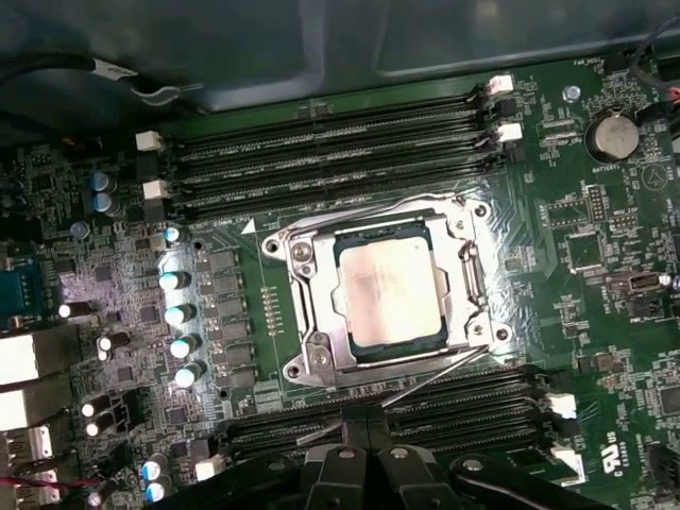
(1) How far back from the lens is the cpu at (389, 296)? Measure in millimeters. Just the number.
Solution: 179
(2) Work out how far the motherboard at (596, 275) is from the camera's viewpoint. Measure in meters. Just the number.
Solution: 0.191
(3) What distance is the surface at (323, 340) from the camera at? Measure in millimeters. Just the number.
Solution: 183
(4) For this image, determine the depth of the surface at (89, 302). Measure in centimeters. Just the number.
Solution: 18.2
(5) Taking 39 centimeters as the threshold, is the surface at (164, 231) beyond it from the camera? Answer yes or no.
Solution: No.
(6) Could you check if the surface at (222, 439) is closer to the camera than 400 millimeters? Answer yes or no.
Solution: Yes.
